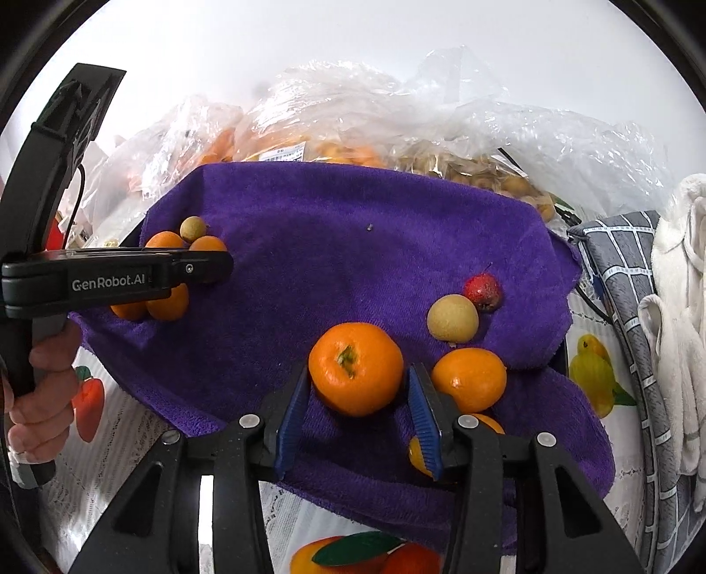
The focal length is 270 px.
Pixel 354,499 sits three inches from the camera.
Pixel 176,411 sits four inches from the camera.
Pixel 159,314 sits six inches from the camera.
